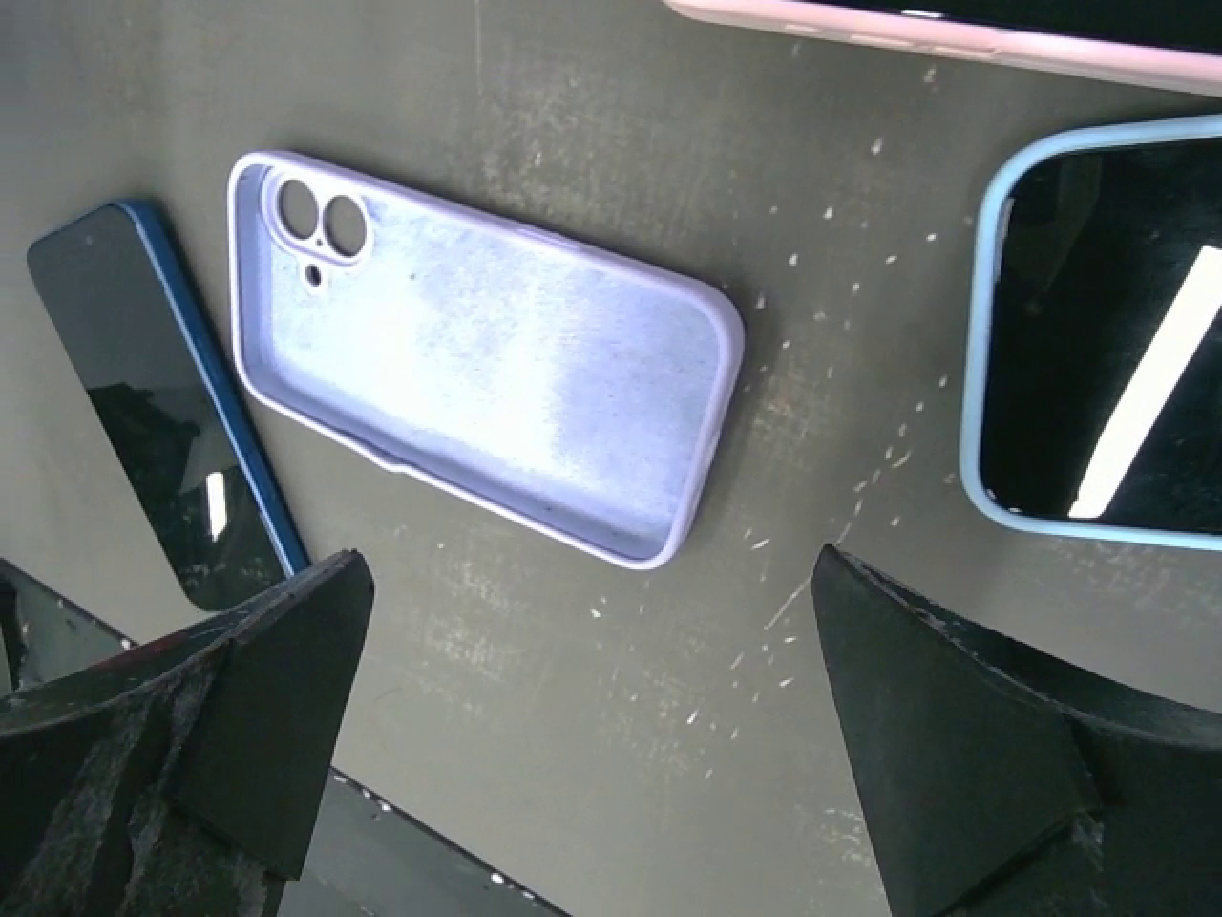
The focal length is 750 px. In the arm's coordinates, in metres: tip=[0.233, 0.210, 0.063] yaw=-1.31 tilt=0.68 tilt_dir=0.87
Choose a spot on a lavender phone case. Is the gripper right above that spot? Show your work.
Lavender phone case: at (527, 371)
Going straight down, the gripper lands at: (675, 487)
Gap right in the picture ~ -0.042 m
Gap up in the picture ~ 0.026 m
Picture right, in the arm's axes = (cos(yaw), sin(yaw)) = (cos(-1.31), sin(-1.31)) = (0.258, -0.966)
Picture up, in the arm's axes = (-sin(yaw), cos(yaw)) = (0.966, 0.258)
Move = gap right * picture right + gap up * picture up = -0.042 * (0.258, -0.966) + 0.026 * (0.966, 0.258) = (0.014, 0.047) m
Target = tip + move = (0.233, 0.210) + (0.014, 0.047) = (0.247, 0.257) m
Distance to move = sqrt(0.014**2 + 0.047**2) = 0.049 m
Lined up (within 0.02 m)? 0.049 >= 0.02, so no
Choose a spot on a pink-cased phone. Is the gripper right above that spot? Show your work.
Pink-cased phone: at (909, 29)
Going straight down, the gripper lands at: (675, 487)
Gap right in the picture ~ 0.045 m
Gap up in the picture ~ 0.096 m
Picture right, in the arm's axes = (cos(yaw), sin(yaw)) = (cos(-1.31), sin(-1.31)) = (0.258, -0.966)
Picture up, in the arm's axes = (-sin(yaw), cos(yaw)) = (0.966, 0.258)
Move = gap right * picture right + gap up * picture up = 0.045 * (0.258, -0.966) + 0.096 * (0.966, 0.258) = (0.104, -0.019) m
Target = tip + move = (0.233, 0.210) + (0.104, -0.019) = (0.337, 0.191) m
Distance to move = sqrt(0.104**2 + (-0.019)**2) = 0.106 m
Lined up (within 0.02 m)? 0.106 >= 0.02, so no
